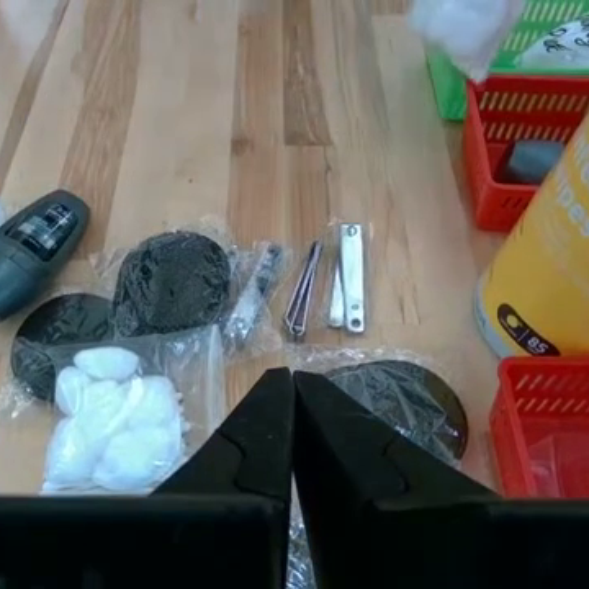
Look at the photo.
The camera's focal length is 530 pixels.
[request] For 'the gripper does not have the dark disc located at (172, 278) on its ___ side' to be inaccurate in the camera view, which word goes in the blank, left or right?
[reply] left
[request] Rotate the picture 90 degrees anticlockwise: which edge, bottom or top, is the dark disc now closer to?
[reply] bottom
